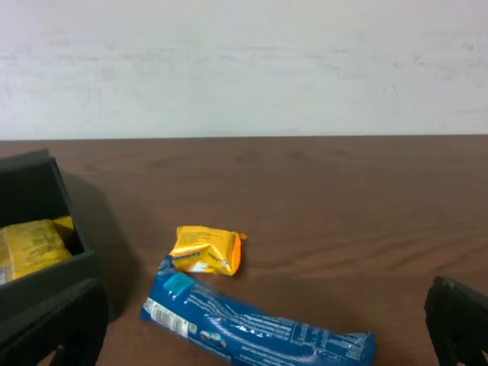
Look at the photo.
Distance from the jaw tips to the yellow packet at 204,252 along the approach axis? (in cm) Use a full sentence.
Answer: The yellow packet at 204,252 lies ahead of the gripper tips, along the gripper axis, by 18 centimeters.
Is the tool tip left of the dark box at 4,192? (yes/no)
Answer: No
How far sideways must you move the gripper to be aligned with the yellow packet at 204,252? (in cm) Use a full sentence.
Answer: I need to move sideways to line up with the yellow packet at 204,252, and the move is 6 centimeters left.
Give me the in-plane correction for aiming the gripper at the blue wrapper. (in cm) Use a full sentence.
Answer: Lining up the fingers on the blue wrapper means moving them 1 centimeter left and 12 centimeters down.
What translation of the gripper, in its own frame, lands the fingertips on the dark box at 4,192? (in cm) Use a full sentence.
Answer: The TCP reaches the dark box at 4,192 after a tool-frame translation of 27 centimeters left, 8 centimeters down and 23 centimeters forward.
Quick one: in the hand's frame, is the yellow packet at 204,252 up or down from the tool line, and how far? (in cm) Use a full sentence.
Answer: The TCP, moving up or down in the tool frame to center on the yellow packet at 204,252, needs to go 12 centimeters down.
